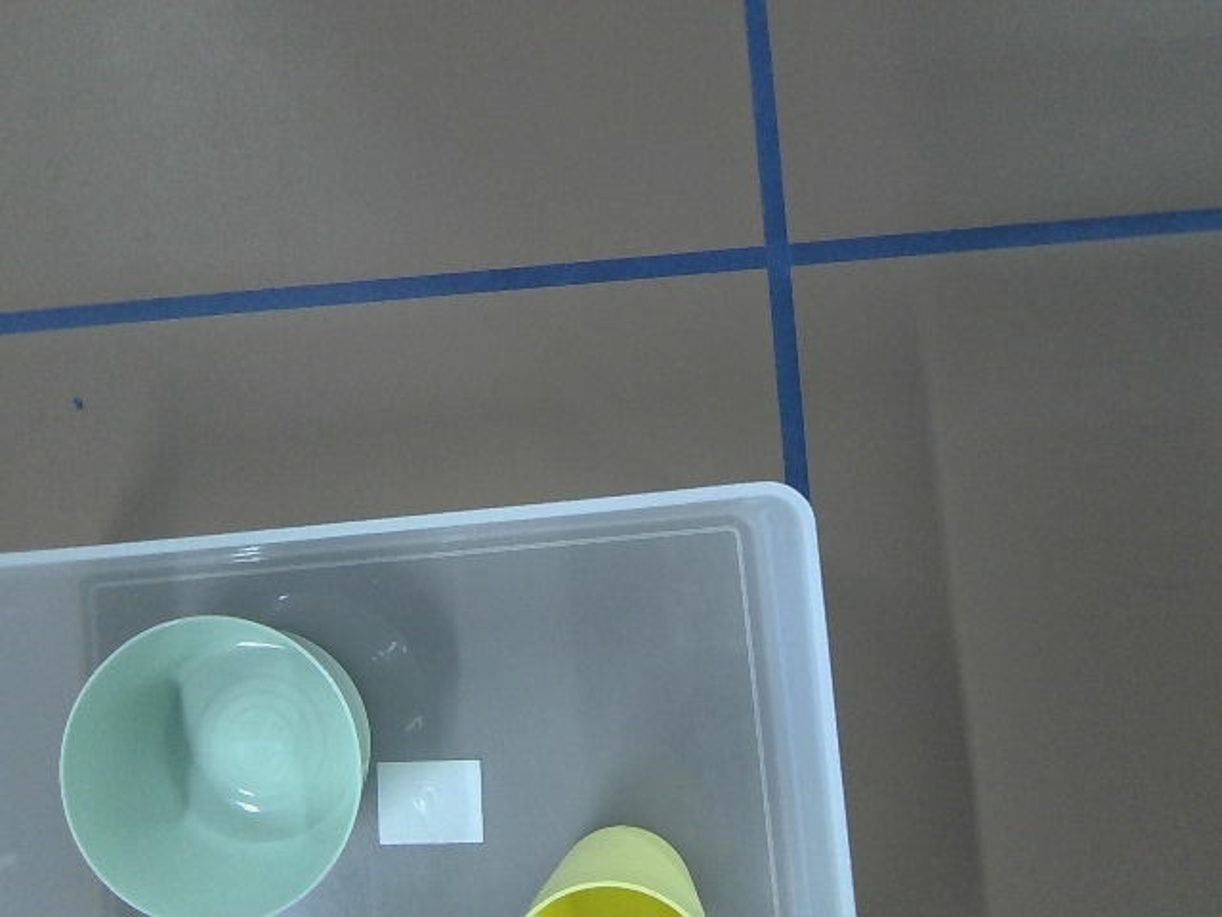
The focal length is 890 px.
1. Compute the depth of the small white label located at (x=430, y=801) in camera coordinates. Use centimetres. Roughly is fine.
38 centimetres
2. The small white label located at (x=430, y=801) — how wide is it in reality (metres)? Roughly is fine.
0.04 metres
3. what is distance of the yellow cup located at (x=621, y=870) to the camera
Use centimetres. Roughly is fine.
31 centimetres
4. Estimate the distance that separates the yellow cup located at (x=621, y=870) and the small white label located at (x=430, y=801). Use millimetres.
105 millimetres
